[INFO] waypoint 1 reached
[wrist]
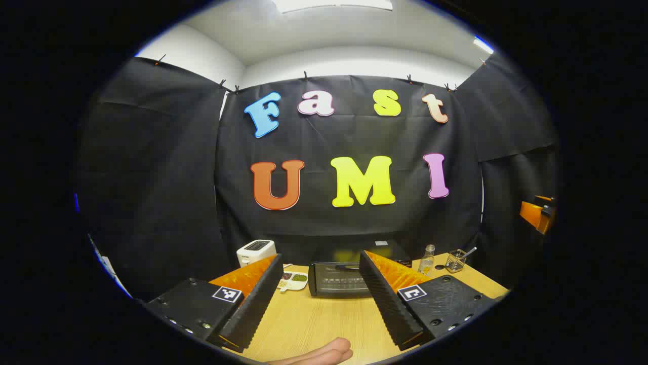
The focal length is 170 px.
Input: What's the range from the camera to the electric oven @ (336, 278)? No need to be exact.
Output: 41 cm
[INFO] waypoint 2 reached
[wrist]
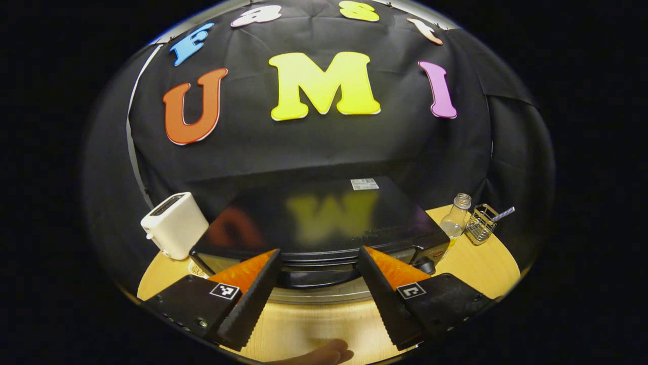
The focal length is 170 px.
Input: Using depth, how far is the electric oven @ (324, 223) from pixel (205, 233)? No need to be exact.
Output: 16 cm
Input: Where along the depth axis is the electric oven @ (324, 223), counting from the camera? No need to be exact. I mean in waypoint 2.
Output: 18 cm
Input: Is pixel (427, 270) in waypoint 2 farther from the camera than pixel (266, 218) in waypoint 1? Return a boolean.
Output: false
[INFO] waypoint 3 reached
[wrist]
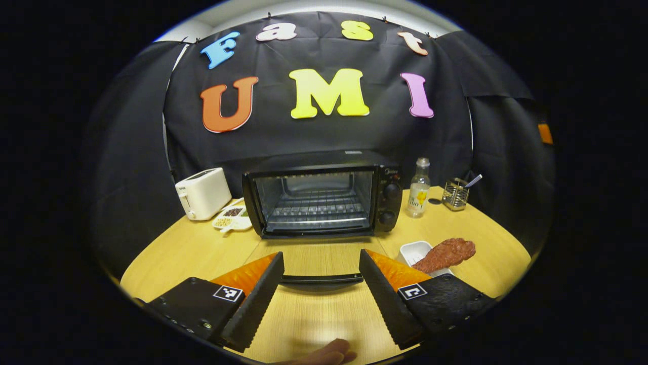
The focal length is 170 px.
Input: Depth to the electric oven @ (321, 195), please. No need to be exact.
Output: 49 cm
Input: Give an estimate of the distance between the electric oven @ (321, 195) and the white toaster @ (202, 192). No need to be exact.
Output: 38 cm
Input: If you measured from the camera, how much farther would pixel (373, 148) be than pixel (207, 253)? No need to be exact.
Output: 35 cm
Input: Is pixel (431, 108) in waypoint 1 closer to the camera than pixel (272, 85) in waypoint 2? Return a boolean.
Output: false
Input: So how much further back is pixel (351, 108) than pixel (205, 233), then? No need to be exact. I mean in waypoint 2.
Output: 25 cm
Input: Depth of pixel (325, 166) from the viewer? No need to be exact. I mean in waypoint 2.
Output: 46 cm
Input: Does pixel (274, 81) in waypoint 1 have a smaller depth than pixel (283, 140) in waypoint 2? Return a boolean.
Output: false
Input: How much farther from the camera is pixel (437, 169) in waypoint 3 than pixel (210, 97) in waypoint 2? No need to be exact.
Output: 33 cm
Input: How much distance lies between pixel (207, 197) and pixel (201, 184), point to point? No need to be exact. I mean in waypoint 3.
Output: 5 cm
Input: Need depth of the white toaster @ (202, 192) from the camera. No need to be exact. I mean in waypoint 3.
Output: 40 cm
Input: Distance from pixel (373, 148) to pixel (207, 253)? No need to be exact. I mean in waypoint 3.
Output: 70 cm
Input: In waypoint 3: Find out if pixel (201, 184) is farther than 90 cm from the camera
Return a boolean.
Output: false
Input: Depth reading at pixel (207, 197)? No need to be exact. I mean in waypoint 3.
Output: 43 cm
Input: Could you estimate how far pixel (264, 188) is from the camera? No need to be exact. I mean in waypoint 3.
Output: 35 cm
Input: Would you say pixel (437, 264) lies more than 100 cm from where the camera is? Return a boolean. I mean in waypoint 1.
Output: false
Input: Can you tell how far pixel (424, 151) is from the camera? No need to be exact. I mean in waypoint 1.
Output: 78 cm
